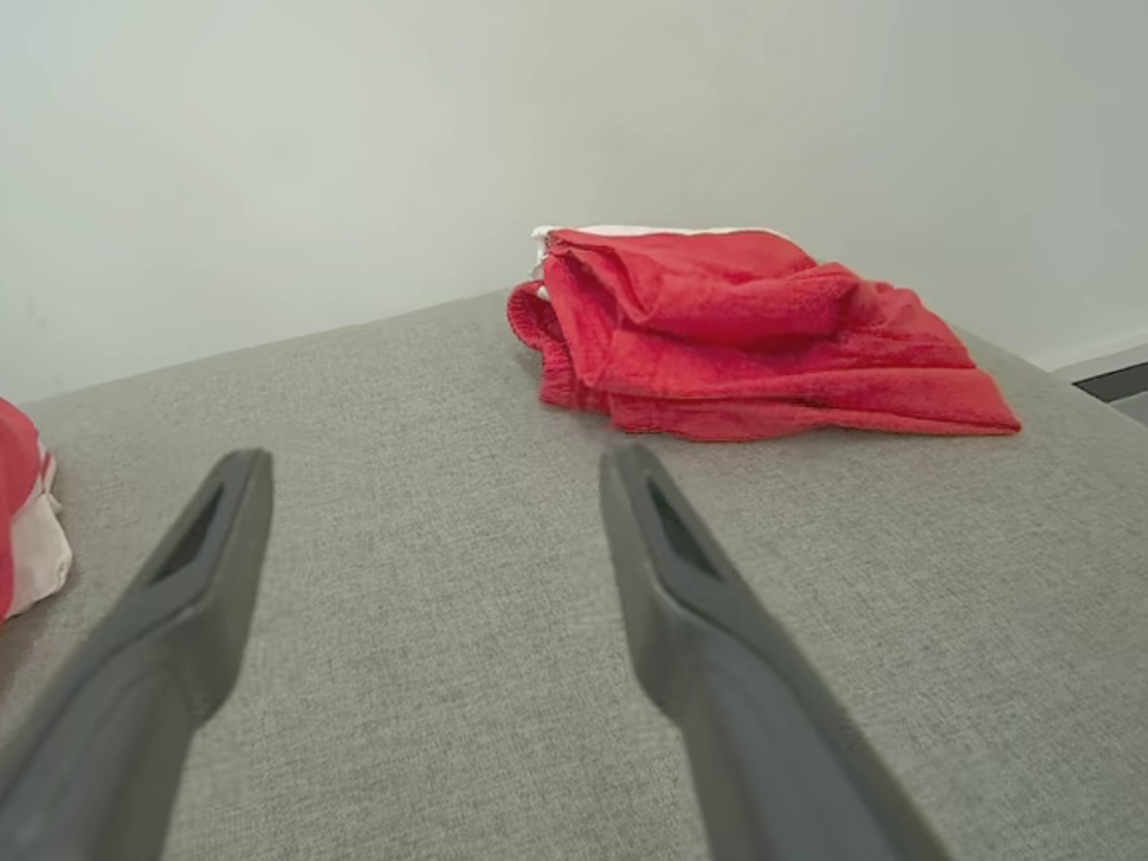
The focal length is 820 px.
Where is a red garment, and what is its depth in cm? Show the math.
Location: (706, 337)
Opposite edges: (516, 333), (955, 337)
Size in the image = √((955 - 516)² + (337 - 333)²) = 439 px
Actual size ≈ 17.3 cm
Depth = focal length × actual size / size in the image = 820 × 17.3 / 439 = 32.3 cm
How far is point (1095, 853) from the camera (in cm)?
17.2
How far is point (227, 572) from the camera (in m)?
0.090
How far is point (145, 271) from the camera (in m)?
0.583
